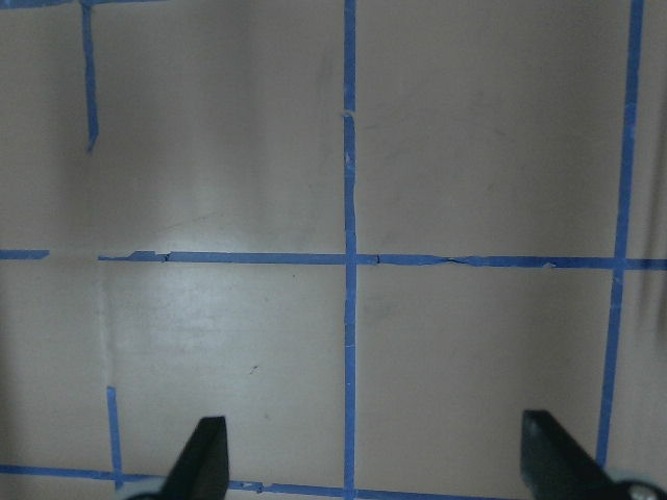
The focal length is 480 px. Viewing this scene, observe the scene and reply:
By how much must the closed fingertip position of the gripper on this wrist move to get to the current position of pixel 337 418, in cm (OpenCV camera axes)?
(-1.0, 10.8, 31.7)

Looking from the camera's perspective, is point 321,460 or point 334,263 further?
point 321,460

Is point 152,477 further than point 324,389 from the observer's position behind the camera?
Yes

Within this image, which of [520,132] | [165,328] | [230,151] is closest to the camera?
[520,132]

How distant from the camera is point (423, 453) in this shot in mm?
474

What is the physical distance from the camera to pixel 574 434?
456mm

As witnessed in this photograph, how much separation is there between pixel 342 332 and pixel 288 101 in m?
0.22

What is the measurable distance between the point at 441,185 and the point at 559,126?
0.11m

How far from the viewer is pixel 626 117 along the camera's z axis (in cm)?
41.0

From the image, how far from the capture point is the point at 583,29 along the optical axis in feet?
1.32

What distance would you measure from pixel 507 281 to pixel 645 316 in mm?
126

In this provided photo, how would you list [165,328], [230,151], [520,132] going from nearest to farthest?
[520,132] < [230,151] < [165,328]

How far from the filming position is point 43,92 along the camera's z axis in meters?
0.46

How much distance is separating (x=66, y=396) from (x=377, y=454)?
1.075 feet

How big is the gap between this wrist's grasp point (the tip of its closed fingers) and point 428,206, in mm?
303

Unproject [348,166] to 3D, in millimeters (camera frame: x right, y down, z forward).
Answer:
(12, -76, 440)

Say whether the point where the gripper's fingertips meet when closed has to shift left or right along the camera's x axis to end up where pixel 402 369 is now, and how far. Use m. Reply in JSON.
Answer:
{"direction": "right", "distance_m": 0.052}

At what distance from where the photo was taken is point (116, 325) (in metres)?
0.49

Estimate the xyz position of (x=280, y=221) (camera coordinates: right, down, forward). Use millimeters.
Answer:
(-51, -27, 454)

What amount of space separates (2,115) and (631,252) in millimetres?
599

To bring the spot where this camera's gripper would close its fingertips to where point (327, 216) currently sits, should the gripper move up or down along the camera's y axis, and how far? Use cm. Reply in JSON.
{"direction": "up", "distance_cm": 8.9}

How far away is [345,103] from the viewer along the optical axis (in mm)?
432

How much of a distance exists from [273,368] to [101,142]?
0.27 m

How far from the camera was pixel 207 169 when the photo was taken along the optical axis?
453 mm

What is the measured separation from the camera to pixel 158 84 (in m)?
0.45

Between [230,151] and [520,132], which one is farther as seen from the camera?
[230,151]

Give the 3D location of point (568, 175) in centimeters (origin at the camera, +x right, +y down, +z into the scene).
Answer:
(20.3, -6.5, 42.2)
